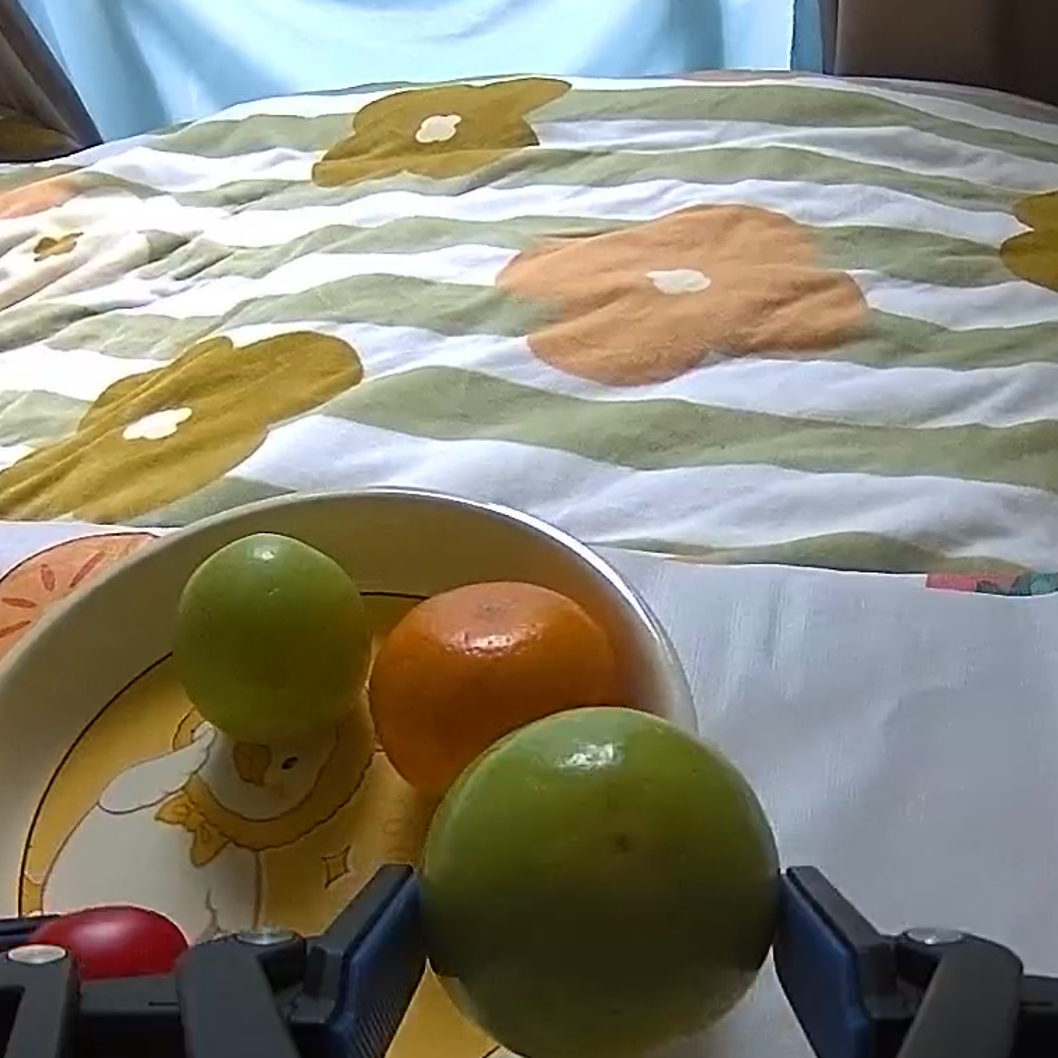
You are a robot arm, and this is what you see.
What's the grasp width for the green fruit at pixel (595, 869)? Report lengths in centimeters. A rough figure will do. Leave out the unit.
5
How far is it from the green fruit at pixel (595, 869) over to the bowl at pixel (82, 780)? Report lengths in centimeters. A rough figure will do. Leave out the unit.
21
